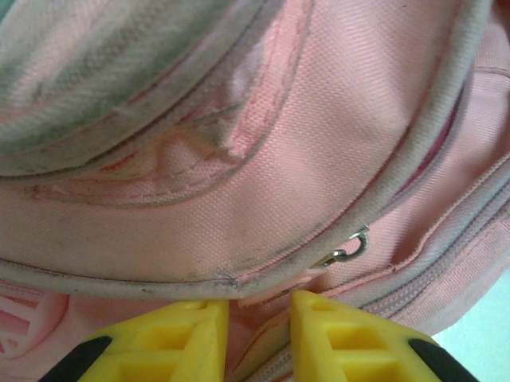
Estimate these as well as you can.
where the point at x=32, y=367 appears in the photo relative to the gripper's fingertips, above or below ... Below.
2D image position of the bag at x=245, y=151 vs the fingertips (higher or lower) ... Higher.
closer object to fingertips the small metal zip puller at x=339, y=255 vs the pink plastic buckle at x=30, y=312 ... The small metal zip puller.
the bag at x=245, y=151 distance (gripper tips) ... 2.0 inches.
